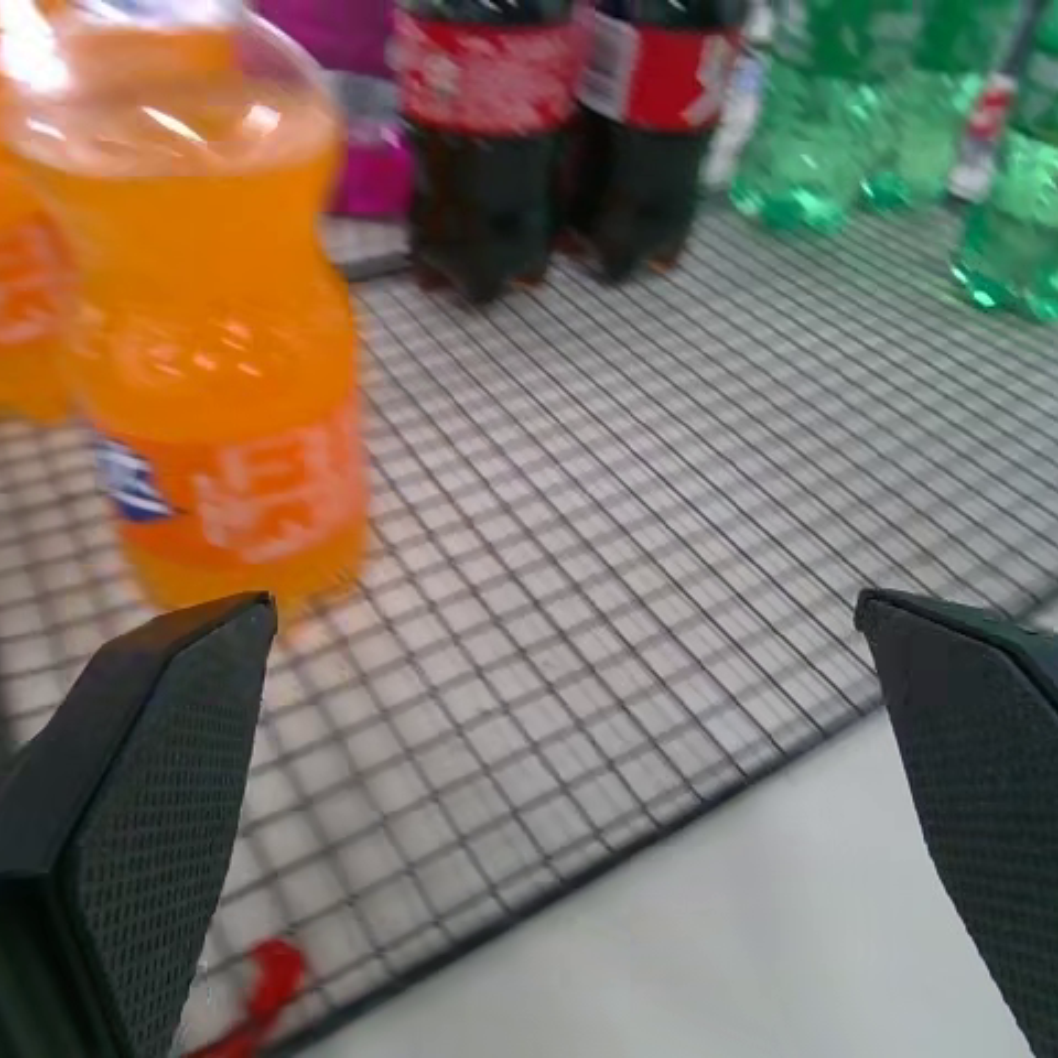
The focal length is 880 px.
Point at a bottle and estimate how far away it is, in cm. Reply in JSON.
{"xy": [177, 144], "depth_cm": 15.0}
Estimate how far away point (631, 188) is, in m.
0.334
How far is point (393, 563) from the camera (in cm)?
24.8
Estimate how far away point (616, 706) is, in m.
0.215
